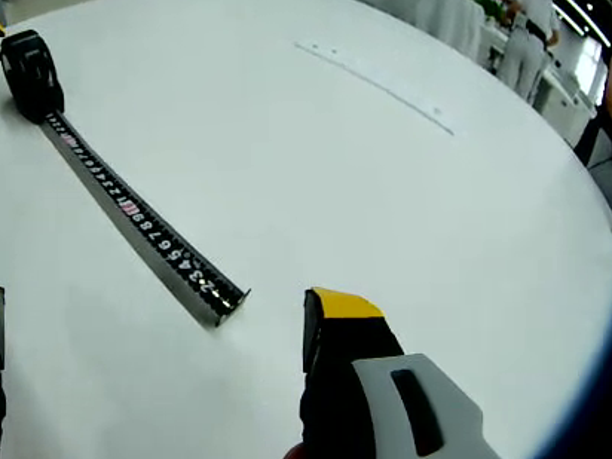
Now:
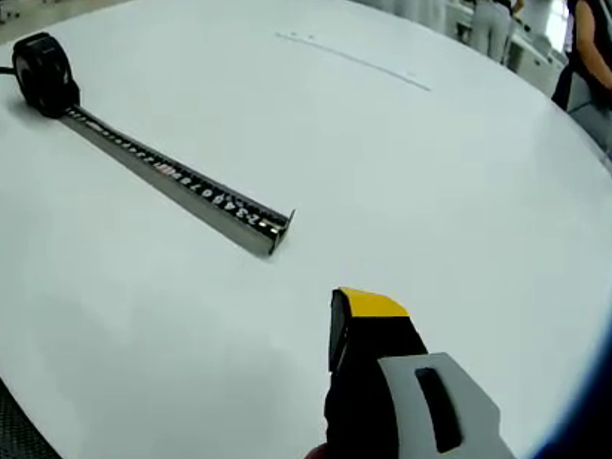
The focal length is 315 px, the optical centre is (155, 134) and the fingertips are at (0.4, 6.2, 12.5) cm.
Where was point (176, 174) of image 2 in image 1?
[138, 215]
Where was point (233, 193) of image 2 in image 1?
[193, 251]
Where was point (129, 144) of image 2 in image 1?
[100, 169]
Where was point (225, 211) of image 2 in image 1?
[176, 272]
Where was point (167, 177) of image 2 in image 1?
[128, 217]
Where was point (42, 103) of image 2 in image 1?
[23, 107]
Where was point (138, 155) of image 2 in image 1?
[105, 184]
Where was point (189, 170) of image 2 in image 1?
[153, 212]
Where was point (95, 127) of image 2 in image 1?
[71, 141]
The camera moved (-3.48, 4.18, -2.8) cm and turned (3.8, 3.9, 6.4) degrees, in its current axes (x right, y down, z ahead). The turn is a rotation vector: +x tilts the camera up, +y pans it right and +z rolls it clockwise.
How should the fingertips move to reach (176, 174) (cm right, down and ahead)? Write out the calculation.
In image 1: (138, 215)
Lens distortion: small
Corrected for the turn = (138, 215) rotated by (-3.8, -3.9, -6.4) degrees = (126, 241)
Shift in y = 241 - 174 = 67 px
Pixels from centre = 241 - 134 = 107 px
Depth = (focal length * move down - pixels from centre * move ahead) / shift = (315 * 4.18 - 107 * (-2.8)) / 67 = (1316.7 - (-299.6)) / 67 = 1616.3 / 67 = 24.1 cm
Right of the camera = (x - centre x) * depth / focal length = (176 - 155) * 24.1 / 315 = 1.6 cm
Down from the camera = (y - centre y) * depth / focal length = (174 - 134) * 24.1 / 315 = 3.1 cm
From the fingertips = (right, down, depth) - fingertips = (1.6, 3.1, 24.1) - (0.4, 6.2, 12.5) = (1.2, -3.1, 11.6) cm
If I closed now, would that point be between the fingertips? no
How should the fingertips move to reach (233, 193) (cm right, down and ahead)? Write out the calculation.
In image 1: (193, 251)
Lens distortion: small
Corrected for the turn = (193, 251) rotated by (-3.8, -3.9, -6.4) degrees = (186, 270)
Shift in y = 270 - 193 = 77 px
Pixels from centre = 270 - 134 = 136 px
Depth = (focal length * move down - pixels from centre * move ahead) / shift = (315 * 4.18 - 136 * (-2.8)) / 77 = (1316.7 - (-380.8)) / 77 = 1697.5 / 77 = 22.0 cm
Right of the camera: about 5.7 cm
Down from the camera: about 4.3 cm
From the fingertips = (right, down, depth) - fingertips = (5.7, 4.3, 22.0) - (0.4, 6.2, 12.5) = (5.3, -1.9, 9.5) cm
If I closed now, would that point be between the fingertips? no
